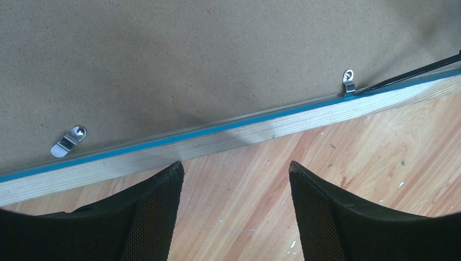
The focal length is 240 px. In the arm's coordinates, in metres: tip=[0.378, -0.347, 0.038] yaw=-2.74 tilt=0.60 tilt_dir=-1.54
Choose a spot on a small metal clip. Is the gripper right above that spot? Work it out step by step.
Small metal clip: at (72, 138)
Going straight down, the gripper lands at: (228, 152)
Error right in the image ≈ -0.092 m
Error up in the image ≈ 0.018 m
Image right, in the arm's axes = (cos(yaw), sin(yaw)) = (cos(-2.74), sin(-2.74)) = (-0.920, -0.391)
Image up, in the arm's axes = (-sin(yaw), cos(yaw)) = (0.391, -0.920)
Move = error right × image right + error up × image up = -0.092 × (-0.920, -0.391) + 0.018 × (0.391, -0.920) = (0.092, 0.019) m
New position = tip + move = (0.378, -0.347) + (0.092, 0.019) = (0.470, -0.328) m
Distance to move = √(0.092² + 0.019²) = 0.094 m
Lined up (within 0.02 m)? 0.094 ≥ 0.02, so no
